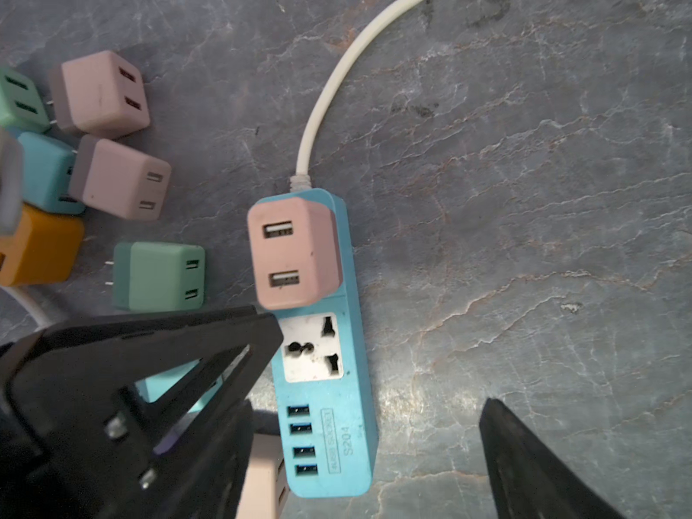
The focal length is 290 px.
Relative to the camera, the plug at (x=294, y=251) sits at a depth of 0.114 m.
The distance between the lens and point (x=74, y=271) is 0.232 m.
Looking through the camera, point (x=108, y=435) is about 0.097 m away.
